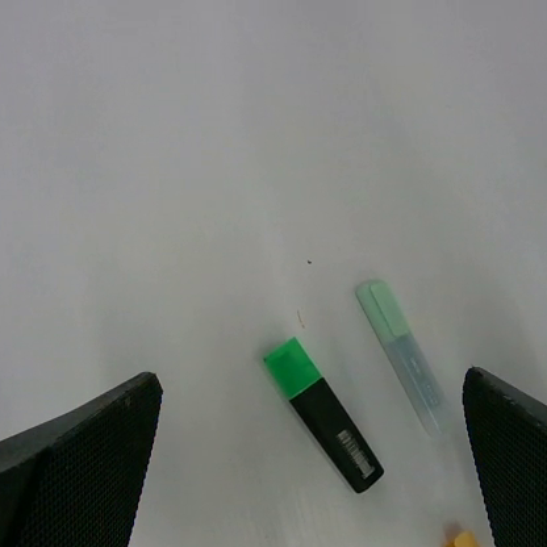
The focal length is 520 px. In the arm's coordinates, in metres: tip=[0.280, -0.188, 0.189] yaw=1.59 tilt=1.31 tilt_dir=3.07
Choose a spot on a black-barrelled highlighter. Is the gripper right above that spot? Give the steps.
Black-barrelled highlighter: at (316, 404)
Spot straight below the gripper: (212, 464)
Error right in the image ≈ 0.059 m
Error up in the image ≈ 0.037 m
Image right, in the arm's axes = (cos(yaw), sin(yaw)) = (cos(1.59), sin(1.59)) = (-0.019, 1.000)
Image up, in the arm's axes = (-sin(yaw), cos(yaw)) = (-1.000, -0.019)
Move = error right × image right + error up × image up = 0.059 × (-0.019, 1.000) + 0.037 × (-1.000, -0.019) = (-0.038, 0.058) m
New position = tip + move = (0.280, -0.188) + (-0.038, 0.058) = (0.242, -0.130) m
Distance to move = √((-0.038)² + 0.058²) = 0.069 m
Lined up (within 0.02 m)? 0.069 ≥ 0.02, so no
